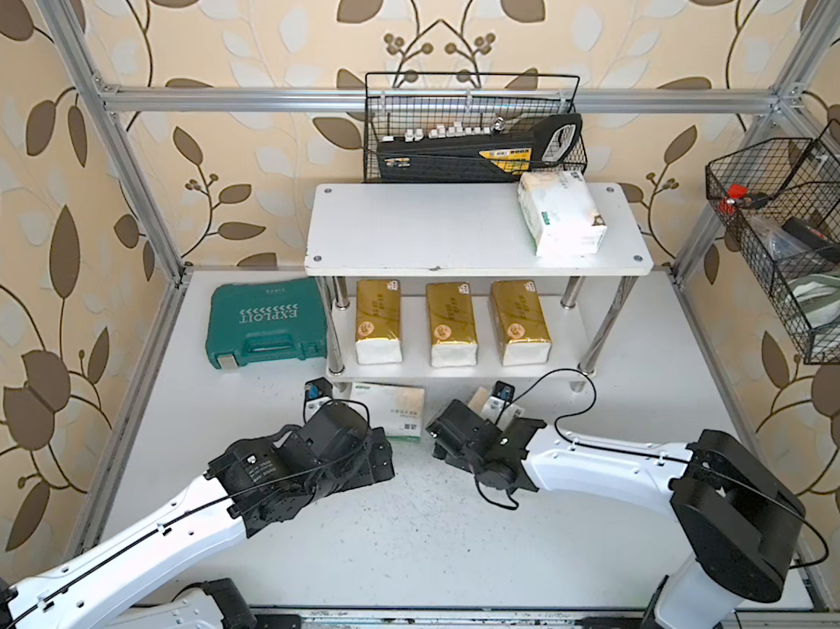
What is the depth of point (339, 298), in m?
1.06
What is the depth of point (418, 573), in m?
0.82
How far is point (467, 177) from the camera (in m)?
0.87
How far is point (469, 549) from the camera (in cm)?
84.0
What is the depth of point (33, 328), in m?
0.81
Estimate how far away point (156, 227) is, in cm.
115.3
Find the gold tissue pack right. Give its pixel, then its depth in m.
(523, 335), 0.935 m
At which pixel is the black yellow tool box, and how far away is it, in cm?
(494, 150), 81.9 cm
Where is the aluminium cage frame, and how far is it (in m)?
(123, 109), 0.966 m
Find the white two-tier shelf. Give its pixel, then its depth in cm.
(419, 235), 79.6 cm
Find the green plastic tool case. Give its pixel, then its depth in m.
(270, 320), 1.070 m
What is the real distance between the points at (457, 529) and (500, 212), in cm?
51.4
